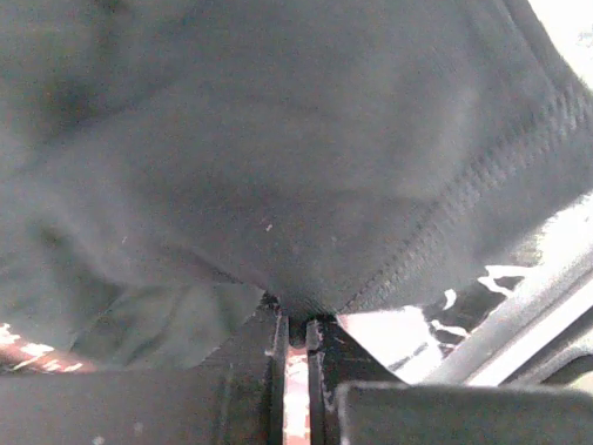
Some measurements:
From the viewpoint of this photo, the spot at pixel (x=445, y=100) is 14.4 cm away.
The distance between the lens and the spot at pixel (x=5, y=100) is 16.8 cm.
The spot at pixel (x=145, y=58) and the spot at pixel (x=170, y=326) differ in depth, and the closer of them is the spot at pixel (x=145, y=58).
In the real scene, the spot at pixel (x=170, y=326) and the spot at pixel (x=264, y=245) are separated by 8.3 cm, point to point.
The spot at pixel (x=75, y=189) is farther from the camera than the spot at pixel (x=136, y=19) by 3.3 cm.
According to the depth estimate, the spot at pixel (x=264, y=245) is 18.2 cm from the camera.
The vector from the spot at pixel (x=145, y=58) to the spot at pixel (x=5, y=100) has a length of 5.6 cm.
